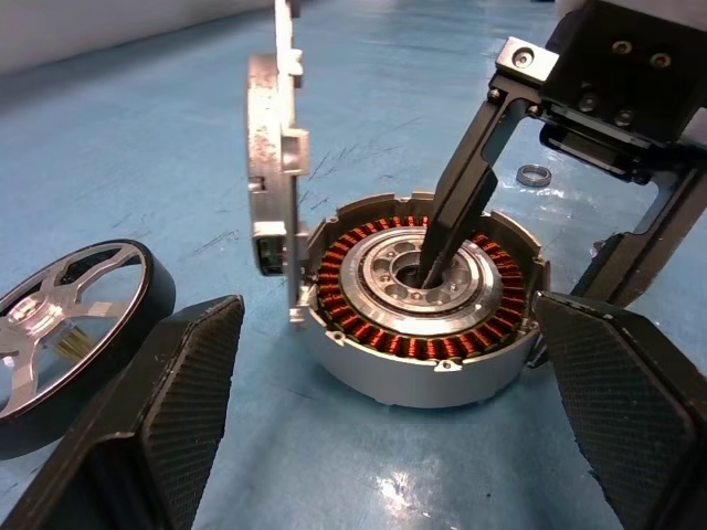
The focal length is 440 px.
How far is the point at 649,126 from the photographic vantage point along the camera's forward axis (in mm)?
109

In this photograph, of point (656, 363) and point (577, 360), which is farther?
point (577, 360)

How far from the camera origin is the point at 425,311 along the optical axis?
0.470 feet

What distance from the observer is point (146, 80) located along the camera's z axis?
44.4cm

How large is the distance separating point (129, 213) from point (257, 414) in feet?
0.531

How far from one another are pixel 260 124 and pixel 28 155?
1.007ft

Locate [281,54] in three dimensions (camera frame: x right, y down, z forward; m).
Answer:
(-0.018, -0.052, 0.105)

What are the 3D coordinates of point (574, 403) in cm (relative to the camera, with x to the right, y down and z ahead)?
(4.5, 2.8, 8.8)

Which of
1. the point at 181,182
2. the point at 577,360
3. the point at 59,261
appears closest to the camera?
the point at 577,360

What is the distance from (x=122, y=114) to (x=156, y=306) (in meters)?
0.305

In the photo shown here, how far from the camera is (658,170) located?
0.121 metres

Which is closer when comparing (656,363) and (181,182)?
(656,363)

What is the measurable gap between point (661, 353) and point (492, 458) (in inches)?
3.00

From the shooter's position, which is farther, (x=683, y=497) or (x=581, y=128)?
(x=581, y=128)

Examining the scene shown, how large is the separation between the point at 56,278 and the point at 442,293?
0.458 feet

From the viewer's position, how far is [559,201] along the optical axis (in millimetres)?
247

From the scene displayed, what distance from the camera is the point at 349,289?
151mm

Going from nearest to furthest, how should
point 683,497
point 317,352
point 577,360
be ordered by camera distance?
point 683,497 < point 577,360 < point 317,352

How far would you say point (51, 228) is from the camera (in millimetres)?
238

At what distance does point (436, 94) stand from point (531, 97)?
283 millimetres

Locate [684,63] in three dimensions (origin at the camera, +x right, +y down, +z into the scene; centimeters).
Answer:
(7.9, -4.9, 10.3)

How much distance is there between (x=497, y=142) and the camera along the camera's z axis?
0.466ft

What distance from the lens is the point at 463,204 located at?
0.468ft
